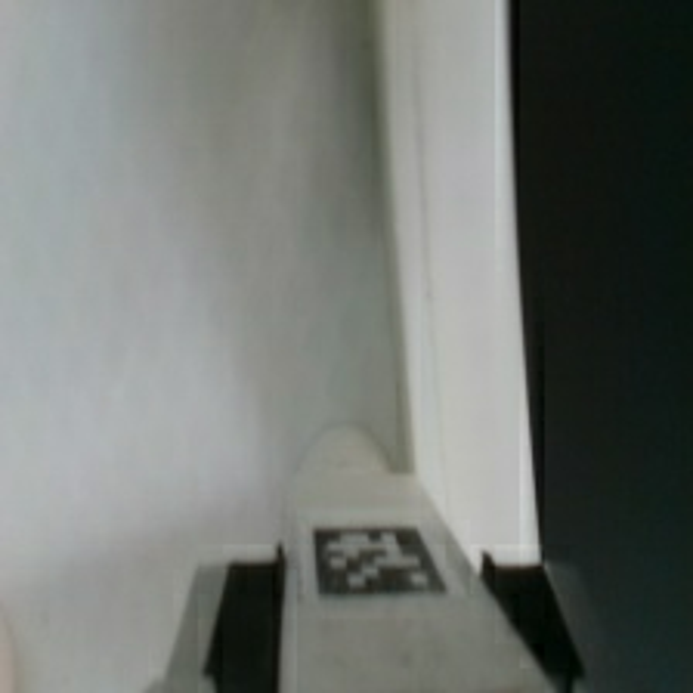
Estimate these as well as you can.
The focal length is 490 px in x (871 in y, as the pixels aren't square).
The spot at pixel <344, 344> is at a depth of 13.9 centimetres.
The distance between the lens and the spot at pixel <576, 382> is 14.3 centimetres.
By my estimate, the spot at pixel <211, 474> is 14.1 centimetres from the camera.
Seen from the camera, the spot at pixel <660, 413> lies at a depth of 14.5 centimetres.
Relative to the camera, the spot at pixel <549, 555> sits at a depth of 14.7 centimetres.
